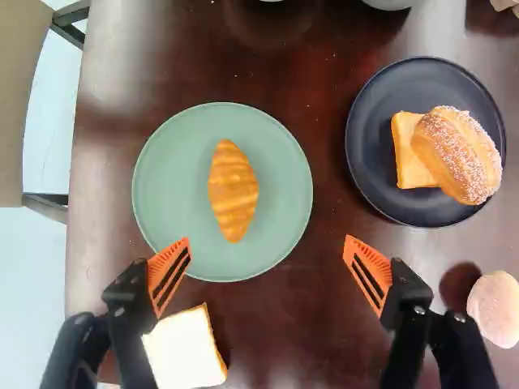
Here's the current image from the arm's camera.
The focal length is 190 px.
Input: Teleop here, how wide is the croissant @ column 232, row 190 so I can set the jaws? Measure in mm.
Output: 66 mm
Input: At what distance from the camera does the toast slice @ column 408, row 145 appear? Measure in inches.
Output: 10.6 in
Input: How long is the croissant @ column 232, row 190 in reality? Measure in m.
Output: 0.136 m
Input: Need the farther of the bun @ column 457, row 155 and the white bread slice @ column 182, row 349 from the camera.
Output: the white bread slice
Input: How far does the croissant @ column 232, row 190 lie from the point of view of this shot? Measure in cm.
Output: 24.4 cm
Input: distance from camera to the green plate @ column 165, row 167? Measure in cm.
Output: 27.6 cm
